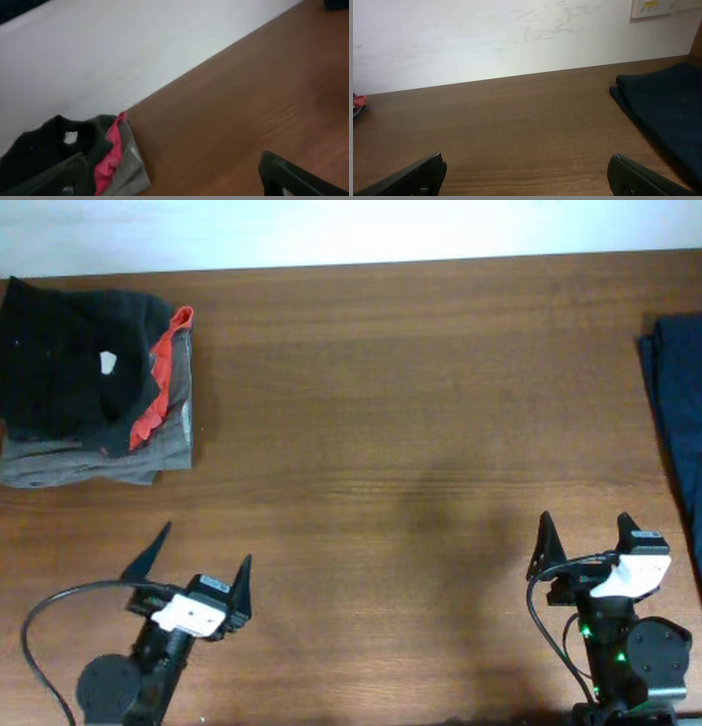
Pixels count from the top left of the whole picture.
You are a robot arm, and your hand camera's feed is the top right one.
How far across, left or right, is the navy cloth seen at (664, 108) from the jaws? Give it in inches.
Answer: Right 10.9 inches
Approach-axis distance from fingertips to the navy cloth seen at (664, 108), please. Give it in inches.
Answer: 9.5 inches
